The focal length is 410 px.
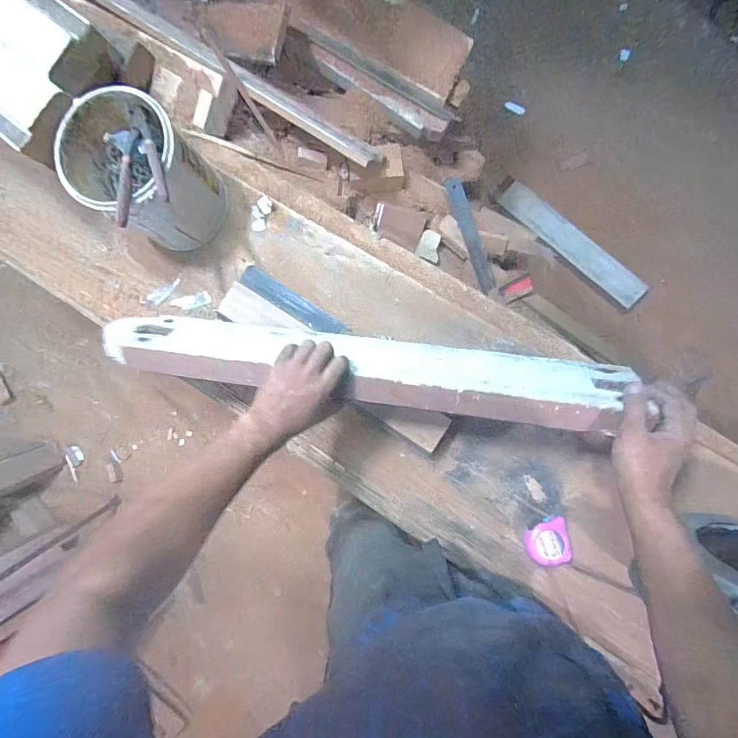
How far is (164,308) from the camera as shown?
77.4 cm

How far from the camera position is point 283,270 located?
0.750 metres

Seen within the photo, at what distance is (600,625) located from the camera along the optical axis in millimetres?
639

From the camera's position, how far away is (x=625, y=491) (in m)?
0.464

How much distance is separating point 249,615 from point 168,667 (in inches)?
11.82

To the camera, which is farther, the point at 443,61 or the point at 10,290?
the point at 10,290

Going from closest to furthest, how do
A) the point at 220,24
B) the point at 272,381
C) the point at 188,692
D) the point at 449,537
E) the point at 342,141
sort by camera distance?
the point at 272,381
the point at 449,537
the point at 342,141
the point at 220,24
the point at 188,692

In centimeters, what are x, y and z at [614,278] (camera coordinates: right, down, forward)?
(85.4, -31.4, 143.2)

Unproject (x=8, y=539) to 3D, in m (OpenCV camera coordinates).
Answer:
(-1.178, 0.556, 1.347)

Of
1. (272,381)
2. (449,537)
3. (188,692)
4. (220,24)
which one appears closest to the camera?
(272,381)

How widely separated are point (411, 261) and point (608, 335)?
1024mm

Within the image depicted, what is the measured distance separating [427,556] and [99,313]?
2.391ft

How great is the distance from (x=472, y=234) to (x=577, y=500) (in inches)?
22.65

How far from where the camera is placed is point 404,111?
2.885ft

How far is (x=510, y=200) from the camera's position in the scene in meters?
1.491

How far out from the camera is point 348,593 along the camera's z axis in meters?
0.567

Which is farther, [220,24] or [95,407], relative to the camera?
[95,407]

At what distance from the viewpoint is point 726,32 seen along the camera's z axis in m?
1.427

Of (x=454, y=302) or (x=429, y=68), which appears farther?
(x=429, y=68)

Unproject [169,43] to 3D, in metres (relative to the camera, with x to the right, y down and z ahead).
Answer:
(-0.387, -0.631, 0.799)

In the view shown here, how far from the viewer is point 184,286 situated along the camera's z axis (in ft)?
2.546

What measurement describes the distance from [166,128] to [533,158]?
140.3cm

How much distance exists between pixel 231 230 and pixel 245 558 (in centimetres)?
109.5
